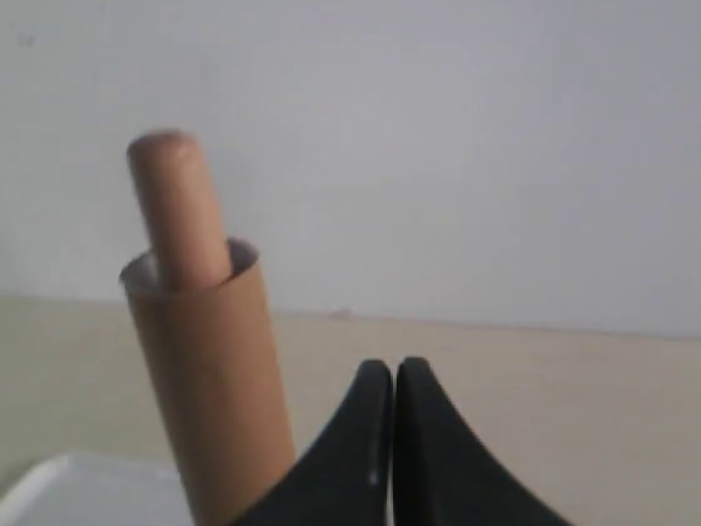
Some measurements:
Relative to the jaws, the side-to-side position of the tube seen at [214, 391] is 2.6 in to the left.
Measured from the camera, the tube seen at [214, 391] is 9.0 in away.
